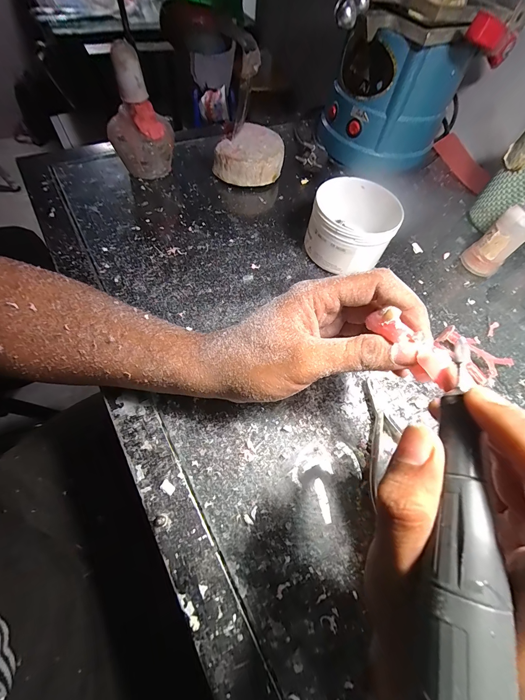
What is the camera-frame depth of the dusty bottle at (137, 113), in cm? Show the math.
Edge pixels: (110, 48), (170, 172)
True span across the view ≈ 15.7 cm
Apparent span = √((170 − 110)² + (172 − 48)²) = 138 px
Focal length ≈ 290 px
Distance = focal length × true span ÷ apparent span = 290 × 15.7 ÷ 138 = 33.0 cm
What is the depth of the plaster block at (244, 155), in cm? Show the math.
Edge pixels: (214, 155), (284, 155)
True span across the view ≈ 9.4 cm
Apparent span = 284 − 214 = 70 px
Distance = focal length × true span ÷ apparent span = 290 × 9.4 ÷ 70 = 38.9 cm
